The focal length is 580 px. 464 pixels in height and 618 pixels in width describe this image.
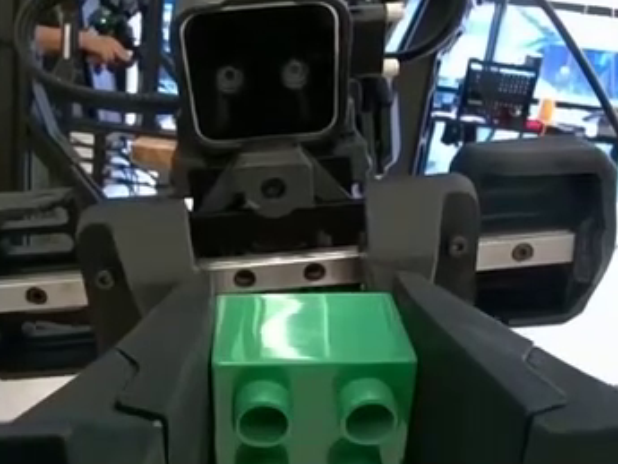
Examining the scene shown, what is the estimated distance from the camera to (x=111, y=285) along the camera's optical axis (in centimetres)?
15.2

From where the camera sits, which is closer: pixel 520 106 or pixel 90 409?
pixel 90 409

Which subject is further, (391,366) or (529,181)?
(529,181)

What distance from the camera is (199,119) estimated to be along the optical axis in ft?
0.551

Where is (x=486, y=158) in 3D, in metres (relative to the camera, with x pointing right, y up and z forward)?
(0.050, 0.021, 0.168)

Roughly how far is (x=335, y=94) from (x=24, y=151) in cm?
42.7

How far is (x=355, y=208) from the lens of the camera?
0.563 feet

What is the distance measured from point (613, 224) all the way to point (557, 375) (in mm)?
119

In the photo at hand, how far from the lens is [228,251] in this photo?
171mm

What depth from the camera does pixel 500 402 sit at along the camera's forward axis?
0.069 m

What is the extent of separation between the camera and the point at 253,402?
82mm

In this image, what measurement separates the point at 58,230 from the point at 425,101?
40.6cm

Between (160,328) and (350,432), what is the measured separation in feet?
0.103

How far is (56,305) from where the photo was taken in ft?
0.552

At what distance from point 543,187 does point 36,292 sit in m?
0.155

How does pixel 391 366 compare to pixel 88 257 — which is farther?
pixel 88 257

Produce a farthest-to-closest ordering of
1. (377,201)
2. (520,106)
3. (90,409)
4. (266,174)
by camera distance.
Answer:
(520,106) → (266,174) → (377,201) → (90,409)

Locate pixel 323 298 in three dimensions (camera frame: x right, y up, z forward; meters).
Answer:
(0.002, -0.011, 0.097)

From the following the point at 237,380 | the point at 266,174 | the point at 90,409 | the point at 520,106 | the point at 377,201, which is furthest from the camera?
the point at 520,106

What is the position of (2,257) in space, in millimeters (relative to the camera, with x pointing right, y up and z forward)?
(-92, -8, 168)

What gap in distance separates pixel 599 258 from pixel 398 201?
0.069 meters

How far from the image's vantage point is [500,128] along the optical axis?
3.836m

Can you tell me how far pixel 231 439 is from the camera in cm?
8.7
